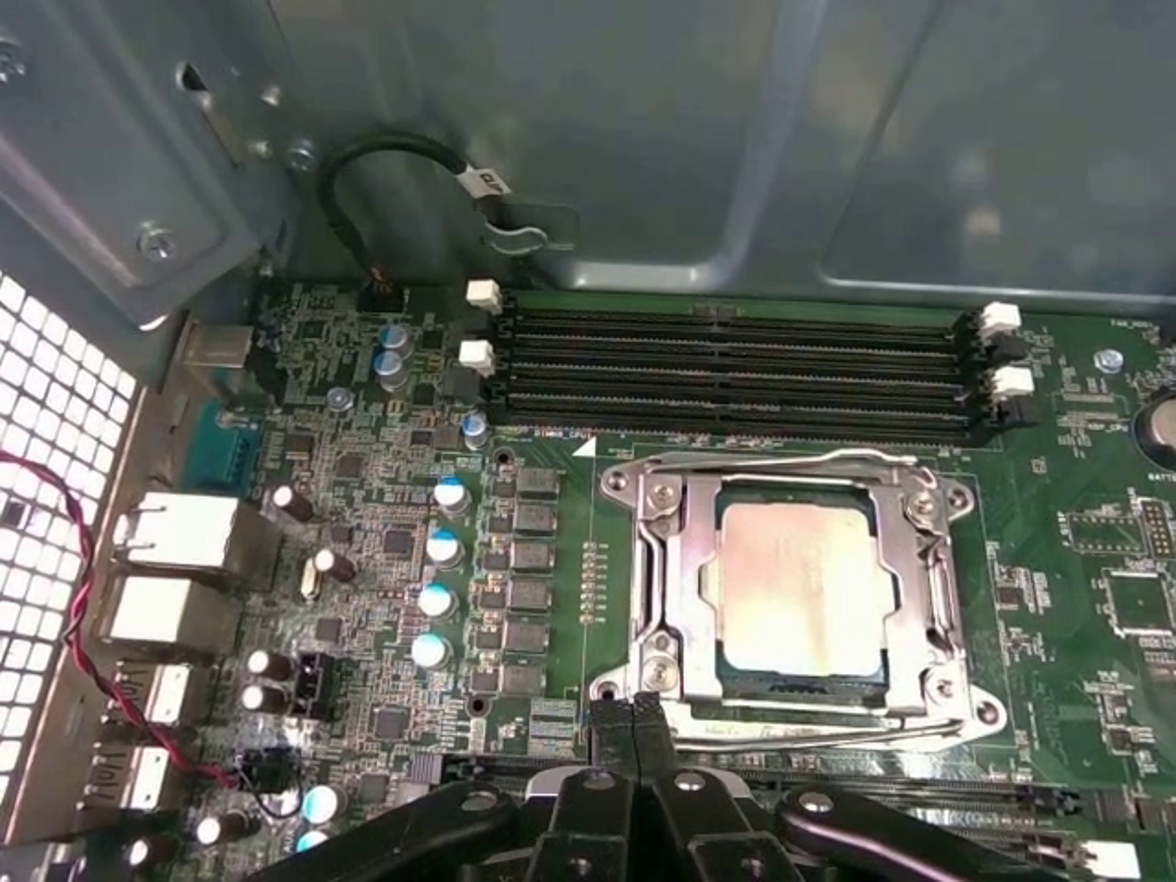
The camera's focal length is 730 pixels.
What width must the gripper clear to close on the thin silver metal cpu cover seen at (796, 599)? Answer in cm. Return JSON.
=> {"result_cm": 5}
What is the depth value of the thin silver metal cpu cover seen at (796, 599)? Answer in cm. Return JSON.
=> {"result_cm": 18}
